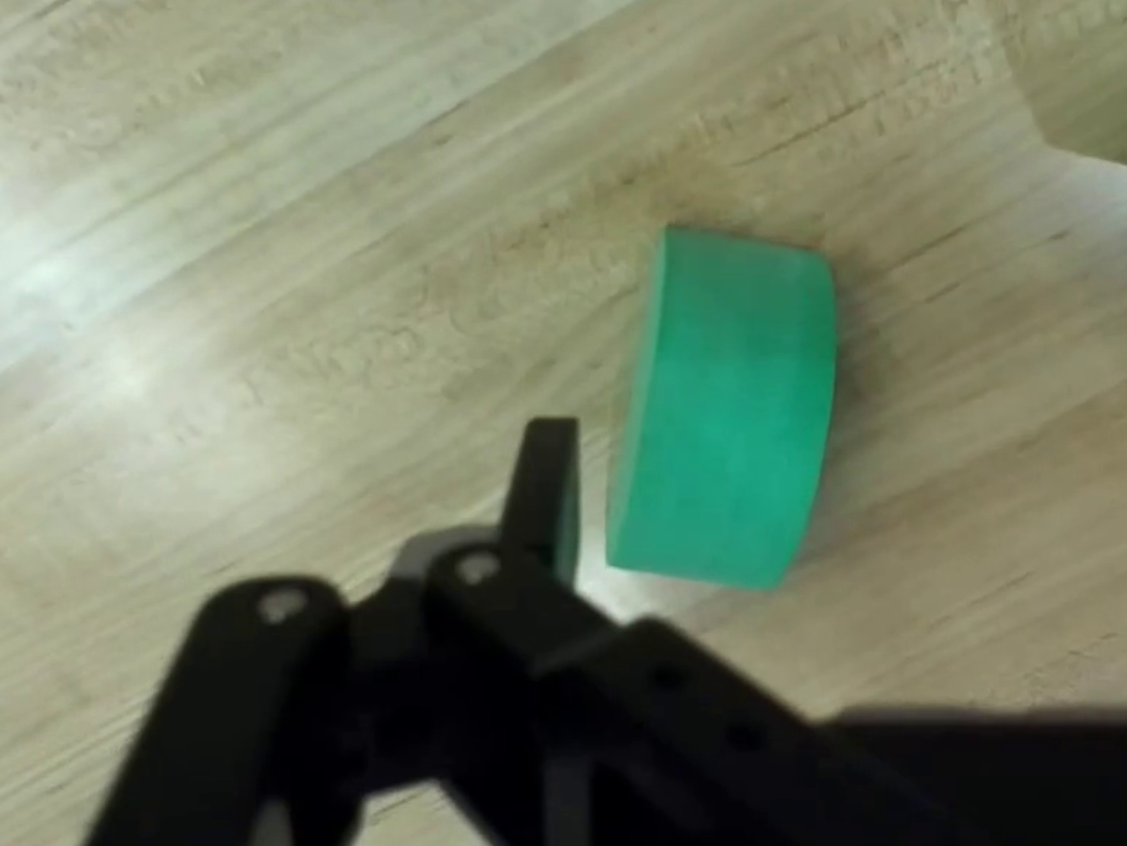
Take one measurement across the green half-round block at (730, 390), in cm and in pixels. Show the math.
True size ≈ 7.5 cm
Endpoints: (696, 581), (757, 239)
Apparent size = √((757 − 696)² + (581 − 239)²) = 347 px
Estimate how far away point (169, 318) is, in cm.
26.1
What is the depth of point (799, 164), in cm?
25.5
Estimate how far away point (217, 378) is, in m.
0.267
